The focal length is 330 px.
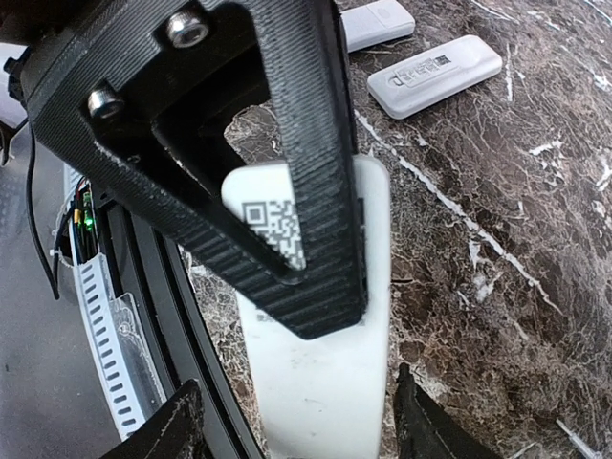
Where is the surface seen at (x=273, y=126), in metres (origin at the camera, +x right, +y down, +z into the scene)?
(-0.021, -0.091, 0.279)

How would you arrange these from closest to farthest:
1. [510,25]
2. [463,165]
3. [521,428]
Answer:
[521,428] → [463,165] → [510,25]

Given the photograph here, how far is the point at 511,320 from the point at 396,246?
0.332 feet

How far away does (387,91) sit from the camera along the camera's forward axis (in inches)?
9.50

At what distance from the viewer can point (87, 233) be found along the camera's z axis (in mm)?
294

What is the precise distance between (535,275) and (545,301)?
21 mm

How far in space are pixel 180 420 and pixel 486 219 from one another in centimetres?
22.9

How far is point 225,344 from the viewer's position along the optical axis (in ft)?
0.759

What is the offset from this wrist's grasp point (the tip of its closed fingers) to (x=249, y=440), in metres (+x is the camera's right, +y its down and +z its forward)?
(-0.036, 0.103, 0.112)

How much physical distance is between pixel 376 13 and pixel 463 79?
0.382 ft

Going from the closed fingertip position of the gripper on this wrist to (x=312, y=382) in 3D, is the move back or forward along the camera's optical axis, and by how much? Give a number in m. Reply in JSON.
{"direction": "back", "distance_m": 0.018}

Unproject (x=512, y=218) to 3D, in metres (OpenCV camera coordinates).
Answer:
(0.161, -0.009, 0.210)

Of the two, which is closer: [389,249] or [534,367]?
[389,249]

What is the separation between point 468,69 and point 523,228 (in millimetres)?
142

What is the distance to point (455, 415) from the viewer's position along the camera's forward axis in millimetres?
180

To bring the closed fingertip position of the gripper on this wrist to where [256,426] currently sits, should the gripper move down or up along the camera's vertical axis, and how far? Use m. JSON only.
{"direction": "down", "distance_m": 0.091}

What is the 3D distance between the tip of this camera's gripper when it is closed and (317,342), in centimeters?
3.4

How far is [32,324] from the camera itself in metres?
0.280

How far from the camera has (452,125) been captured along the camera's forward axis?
242 mm

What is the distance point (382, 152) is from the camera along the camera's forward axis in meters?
0.248

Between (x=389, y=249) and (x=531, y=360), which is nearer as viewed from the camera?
(x=389, y=249)

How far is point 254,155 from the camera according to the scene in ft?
0.898

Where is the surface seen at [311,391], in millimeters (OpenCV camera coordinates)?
(4, 41, 76)

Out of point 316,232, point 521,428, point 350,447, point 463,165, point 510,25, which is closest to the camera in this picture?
point 316,232

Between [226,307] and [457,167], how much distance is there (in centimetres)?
20.8

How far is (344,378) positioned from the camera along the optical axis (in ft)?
0.240

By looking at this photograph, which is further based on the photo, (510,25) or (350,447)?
(510,25)
